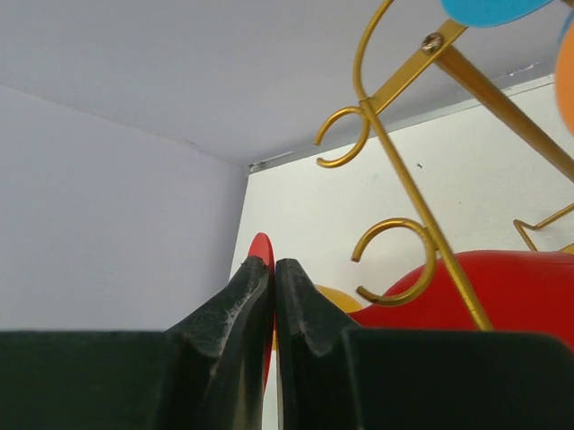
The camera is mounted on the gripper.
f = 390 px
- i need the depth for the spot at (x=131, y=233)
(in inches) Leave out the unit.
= 35.0
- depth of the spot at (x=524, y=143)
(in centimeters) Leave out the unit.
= 45.9
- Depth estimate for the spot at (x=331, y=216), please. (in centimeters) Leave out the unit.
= 70.5
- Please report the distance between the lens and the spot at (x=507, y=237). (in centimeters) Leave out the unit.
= 44.7
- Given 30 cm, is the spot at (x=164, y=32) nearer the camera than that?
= no
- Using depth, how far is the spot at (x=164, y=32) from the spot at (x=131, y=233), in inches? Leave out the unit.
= 19.7
